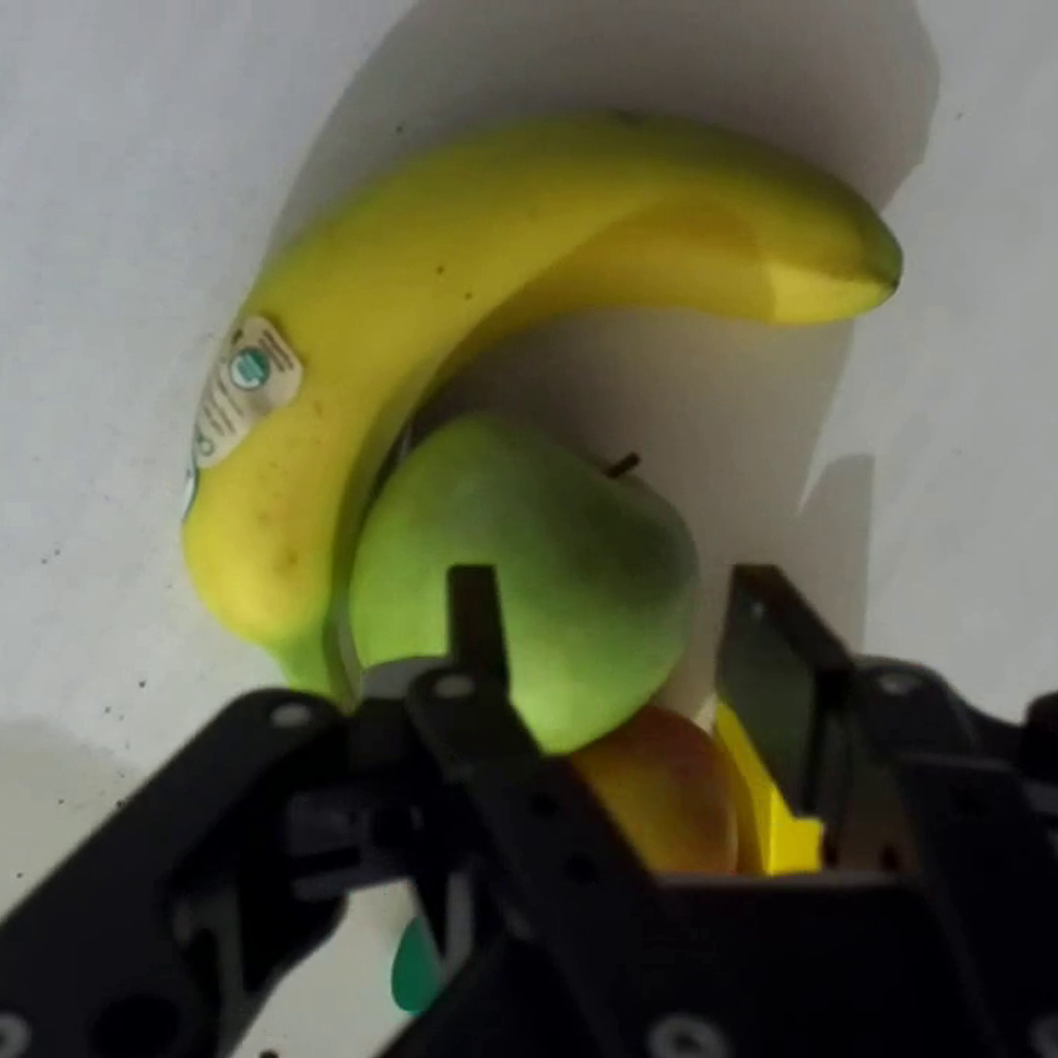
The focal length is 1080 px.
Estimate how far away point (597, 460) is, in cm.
26.3
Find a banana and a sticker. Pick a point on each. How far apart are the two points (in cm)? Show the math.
Banana: pixel (592, 210), depth ≈ 21.5 cm
Sticker: pixel (253, 384), depth ≈ 20.7 cm
Offset across the image ≈ 7.5 cm
Depth offset = 21.5 − 20.7 = 0.8 cm
Distance = √(offset across the image² + depth offset²) = √(7.5² + 0.8²) = 7.5 cm
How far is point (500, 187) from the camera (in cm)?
21.1
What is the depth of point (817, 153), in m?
0.258
